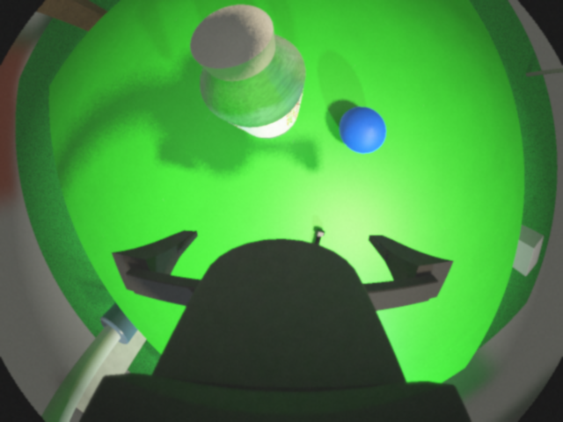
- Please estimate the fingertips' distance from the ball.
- 10.3 cm
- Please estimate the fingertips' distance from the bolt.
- 8.9 cm
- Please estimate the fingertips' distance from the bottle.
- 9.5 cm
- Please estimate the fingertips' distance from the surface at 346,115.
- 11.3 cm
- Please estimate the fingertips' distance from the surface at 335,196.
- 10.0 cm
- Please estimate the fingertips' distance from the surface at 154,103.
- 21.0 cm
